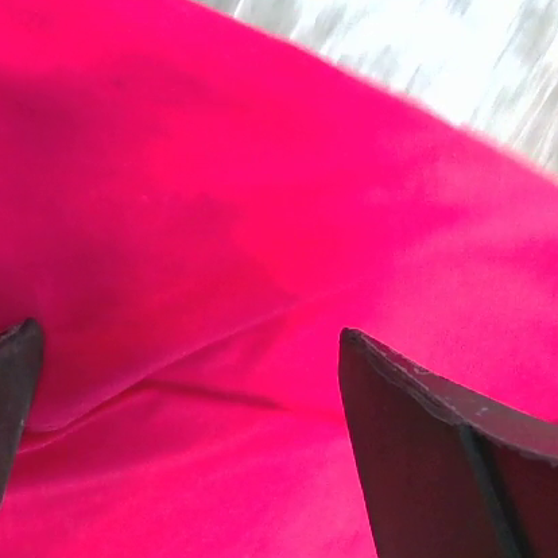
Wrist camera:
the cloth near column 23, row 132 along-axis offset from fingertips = 1.2 inches
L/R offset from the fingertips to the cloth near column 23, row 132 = 1.6 inches left
